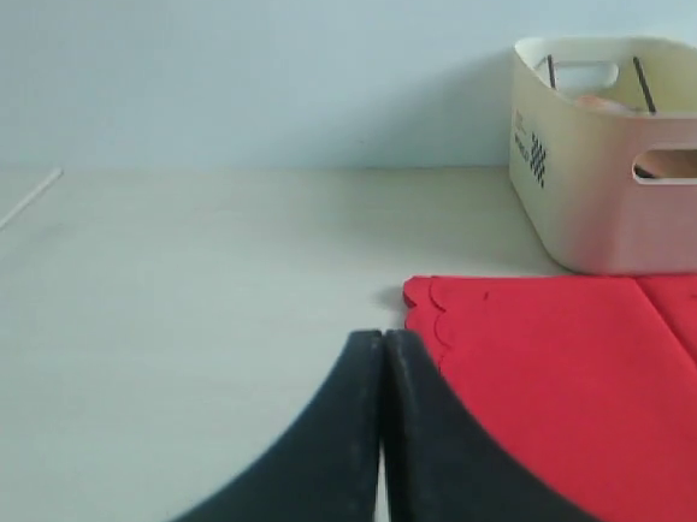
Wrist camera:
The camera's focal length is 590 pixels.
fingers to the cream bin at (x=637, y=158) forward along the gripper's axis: 317 millimeters
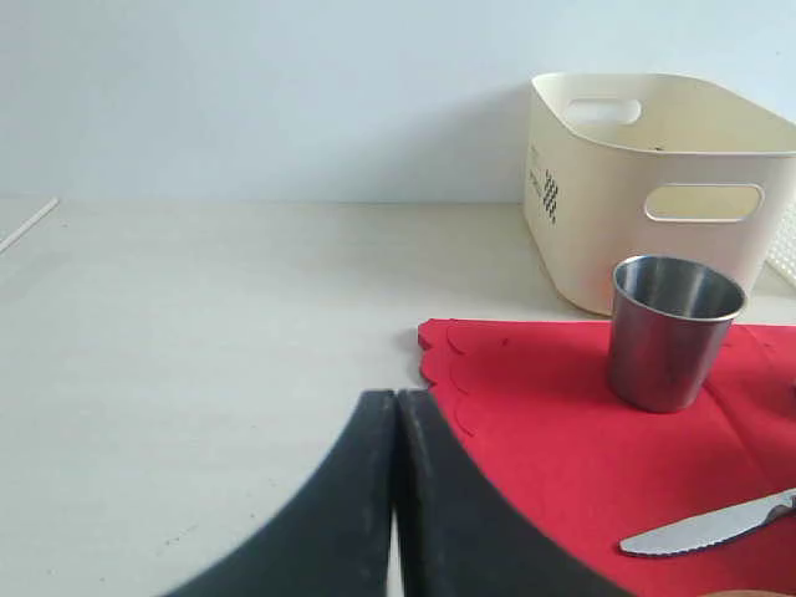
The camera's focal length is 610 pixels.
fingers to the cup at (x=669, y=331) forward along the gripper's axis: 223 millimeters
